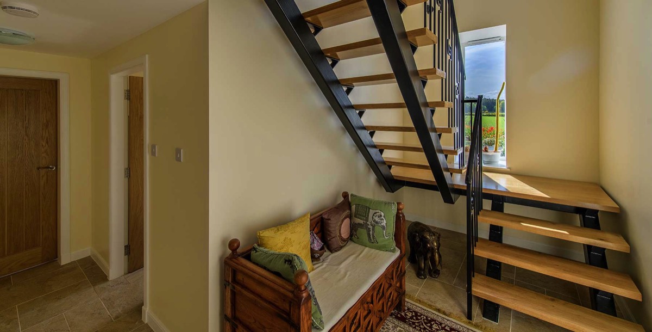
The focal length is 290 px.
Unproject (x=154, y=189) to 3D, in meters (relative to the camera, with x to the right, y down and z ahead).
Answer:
(-1.29, 0.17, 2.21)

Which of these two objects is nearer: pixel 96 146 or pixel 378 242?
pixel 378 242

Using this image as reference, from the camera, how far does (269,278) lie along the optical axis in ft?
5.04

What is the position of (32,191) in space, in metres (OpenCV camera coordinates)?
(-3.05, 0.27, 3.04)

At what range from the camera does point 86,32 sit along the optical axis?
7.32 feet

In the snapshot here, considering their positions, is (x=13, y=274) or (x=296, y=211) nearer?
(x=296, y=211)

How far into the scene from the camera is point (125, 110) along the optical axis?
2.82 metres

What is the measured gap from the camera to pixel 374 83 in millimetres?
2348

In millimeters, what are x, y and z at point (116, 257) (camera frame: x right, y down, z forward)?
(-2075, 907, 2900)

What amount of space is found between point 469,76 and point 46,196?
5188 mm

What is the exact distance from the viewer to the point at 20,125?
291cm

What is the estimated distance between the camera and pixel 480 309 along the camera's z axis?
239 centimetres

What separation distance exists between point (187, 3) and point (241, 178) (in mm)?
1083

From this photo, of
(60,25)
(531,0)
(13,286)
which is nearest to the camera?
(60,25)

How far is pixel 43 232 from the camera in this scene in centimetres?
316

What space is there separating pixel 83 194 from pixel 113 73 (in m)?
1.53

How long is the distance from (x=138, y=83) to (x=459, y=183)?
345cm

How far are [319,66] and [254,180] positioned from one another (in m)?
0.97

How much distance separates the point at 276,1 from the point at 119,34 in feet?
4.41

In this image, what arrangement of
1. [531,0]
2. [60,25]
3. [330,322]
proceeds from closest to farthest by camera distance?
1. [330,322]
2. [60,25]
3. [531,0]

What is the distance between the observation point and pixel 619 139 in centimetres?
236

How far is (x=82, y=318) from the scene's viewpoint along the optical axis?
2.34m

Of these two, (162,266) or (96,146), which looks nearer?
(162,266)
